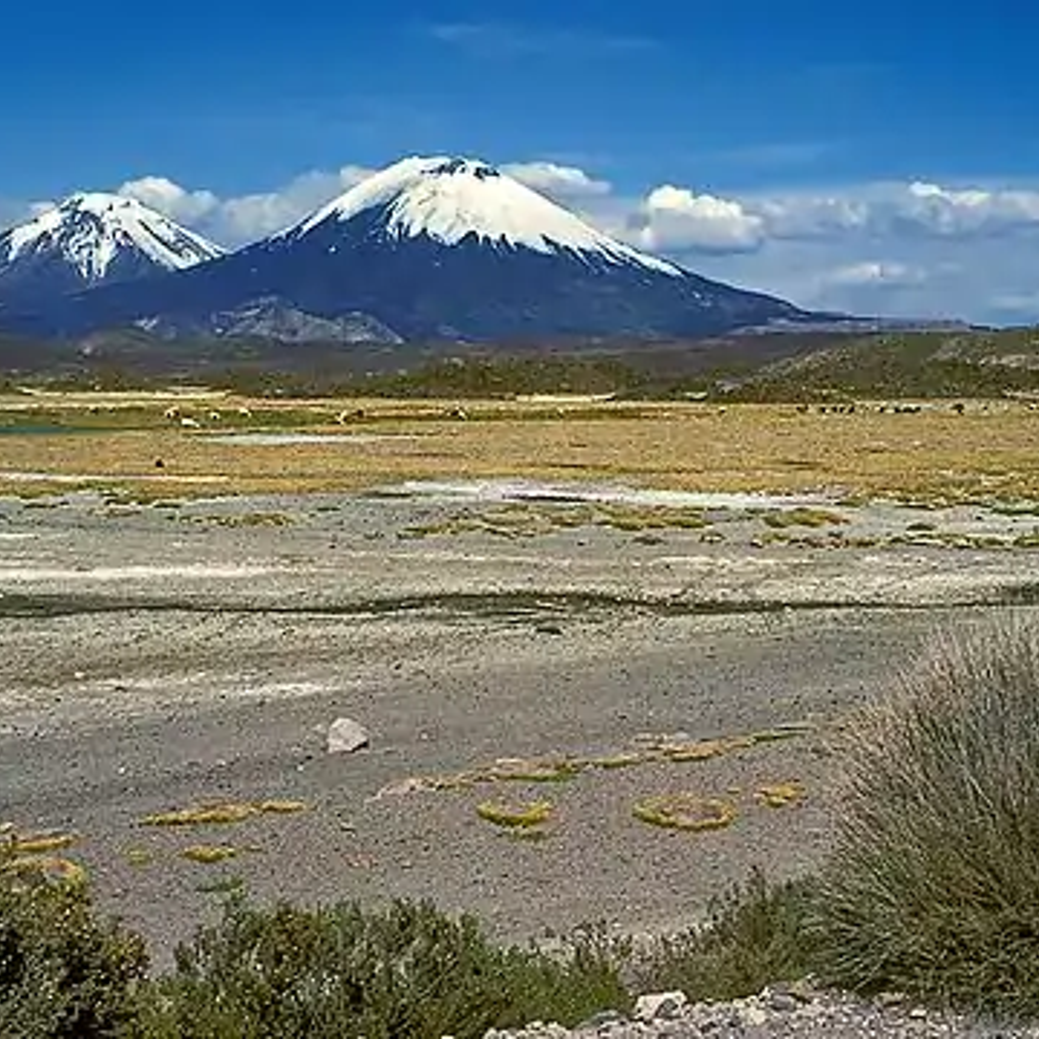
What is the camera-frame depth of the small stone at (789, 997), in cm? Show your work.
Opposite edges: (767, 997), (820, 992)
Real size parallel to the image plane ≈ 22.8 cm
Size in pixels = sqrt((820 - 767)^2 + (997 - 992)^2) = 53 px
Focal length ≈ 1740 px
Distance = focal length * real size / size in pixels = 1740 * 22.8 / 53 = 748.5 cm
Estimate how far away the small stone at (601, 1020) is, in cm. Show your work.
Opposite edges: (584, 1024), (623, 1020)
Real size parallel to the image plane ≈ 17.3 cm
Size in pixels = sqrt((623 - 584)^2 + (1024 - 1020)^2) = 39 px
Distance = focal length * real size / size in pixels = 1740 * 17.3 / 39 = 771.8 cm
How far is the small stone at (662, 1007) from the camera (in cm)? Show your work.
Opposite edges: (632, 1010), (687, 1000)
Real size parallel to the image plane ≈ 24.3 cm
Size in pixels = sqrt((687 - 632)^2 + (1010 - 1000)^2) = 56 px
Distance = focal length * real size / size in pixels = 1740 * 24.3 / 56 = 755.0 cm
